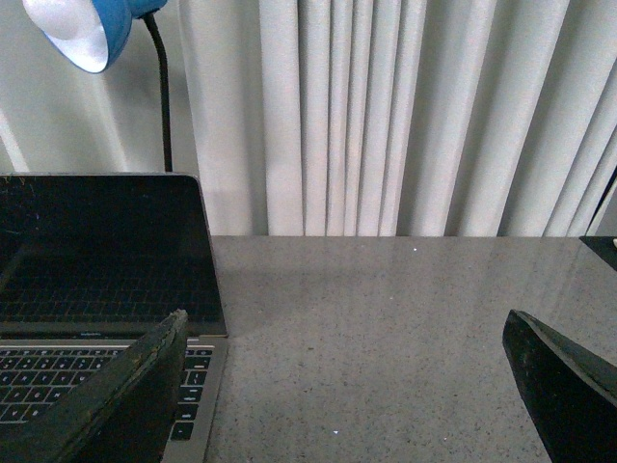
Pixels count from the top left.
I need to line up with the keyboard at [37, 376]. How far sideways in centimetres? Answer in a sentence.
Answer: The lateral offset of the keyboard at [37, 376] from the gripper fingertips is 28.4 cm to the left.
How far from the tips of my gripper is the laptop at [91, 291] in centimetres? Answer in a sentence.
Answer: The laptop at [91, 291] sits 36.8 cm from the gripper's fingertips.
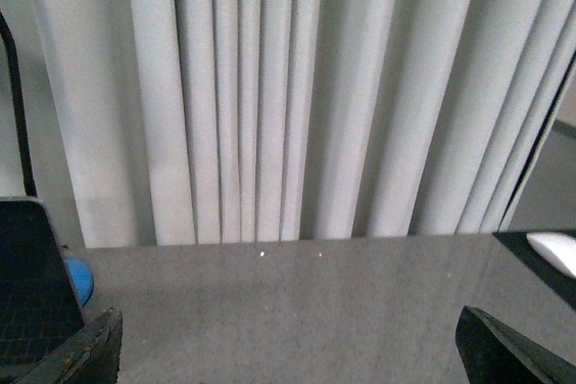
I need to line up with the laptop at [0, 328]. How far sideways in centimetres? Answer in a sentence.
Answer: The lateral offset of the laptop at [0, 328] from the gripper fingertips is 21.8 cm to the left.
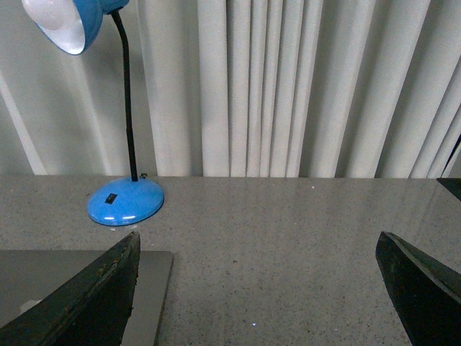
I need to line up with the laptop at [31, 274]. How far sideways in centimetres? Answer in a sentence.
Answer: The lateral offset of the laptop at [31, 274] from the gripper fingertips is 28.5 cm to the left.
